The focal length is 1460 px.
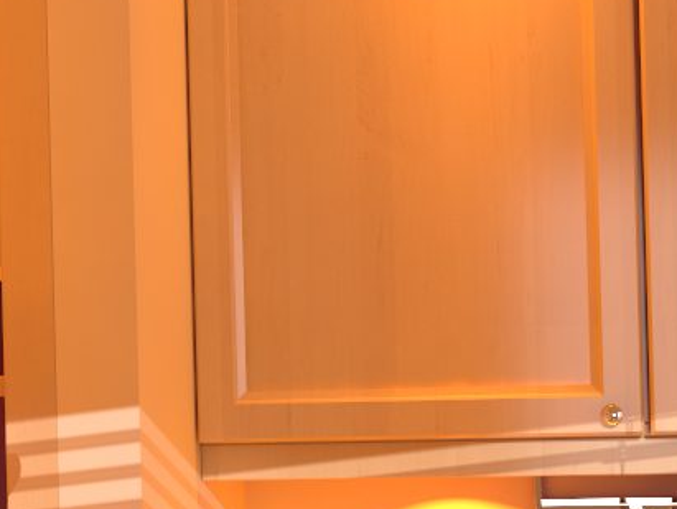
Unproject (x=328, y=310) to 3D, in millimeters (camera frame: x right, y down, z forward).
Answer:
(-13, 76, 1955)

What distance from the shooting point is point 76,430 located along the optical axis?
1.71 meters

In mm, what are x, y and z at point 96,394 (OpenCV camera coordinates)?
(-284, 165, 1707)

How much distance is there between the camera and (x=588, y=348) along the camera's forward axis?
1.91 m

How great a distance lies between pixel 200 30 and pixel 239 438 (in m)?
0.55

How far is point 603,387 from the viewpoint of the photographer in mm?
1889

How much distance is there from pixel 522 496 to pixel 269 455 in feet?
1.51

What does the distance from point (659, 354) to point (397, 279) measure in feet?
1.16

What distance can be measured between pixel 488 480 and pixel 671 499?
0.28 meters

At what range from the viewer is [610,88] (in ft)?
6.27

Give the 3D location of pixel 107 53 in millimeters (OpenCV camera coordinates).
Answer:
(-271, -235, 1731)

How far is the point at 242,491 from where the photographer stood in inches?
88.8

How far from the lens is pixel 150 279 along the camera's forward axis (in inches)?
69.8

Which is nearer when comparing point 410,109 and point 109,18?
point 109,18

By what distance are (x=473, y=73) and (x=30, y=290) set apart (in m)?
0.65

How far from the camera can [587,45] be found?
1.93 metres

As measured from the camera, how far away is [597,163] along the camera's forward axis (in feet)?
6.26

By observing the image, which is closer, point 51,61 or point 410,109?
point 51,61

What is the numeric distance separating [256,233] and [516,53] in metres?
0.42

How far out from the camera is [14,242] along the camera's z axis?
173cm
